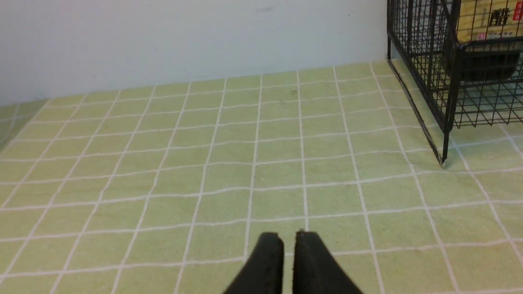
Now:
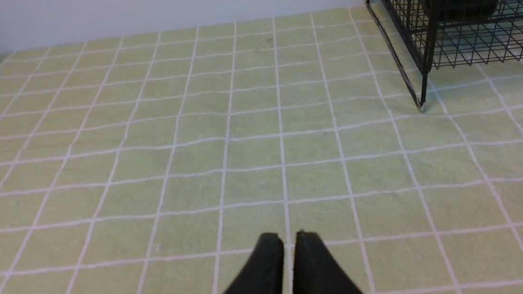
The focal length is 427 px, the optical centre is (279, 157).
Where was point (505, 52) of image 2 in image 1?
out of view
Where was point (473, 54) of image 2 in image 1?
[494, 114]
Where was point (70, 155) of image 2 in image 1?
[101, 200]
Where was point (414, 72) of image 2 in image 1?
[436, 128]
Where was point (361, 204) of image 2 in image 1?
[384, 260]
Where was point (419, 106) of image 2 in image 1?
[441, 162]
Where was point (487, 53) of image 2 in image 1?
[508, 113]
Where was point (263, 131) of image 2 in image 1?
[286, 182]
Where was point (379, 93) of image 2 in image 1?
[401, 148]
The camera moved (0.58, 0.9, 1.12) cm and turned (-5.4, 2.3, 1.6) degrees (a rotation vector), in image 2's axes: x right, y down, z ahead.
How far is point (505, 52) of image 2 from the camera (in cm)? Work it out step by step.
Match in image 1: out of view, so can't triangulate
Depth: about 43.2 cm
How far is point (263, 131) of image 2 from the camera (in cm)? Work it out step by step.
Match in image 1: (286, 182)
Lens distortion: small
With the camera's turn undone = (286, 182) rotated by (5.4, -2.3, -1.6) degrees = (269, 142)
Parallax in y = 142 - 131 = 11 px
Pixels from centre = 142 - 157 = -15 px
Depth = (focal length * move down - pixels from centre * move ahead) / parallax = (427 * 0.9 - (-15) * 1.12) / 11 = (384.3 - (-16.8)) / 11 = 401.1 / 11 = 36.5 cm
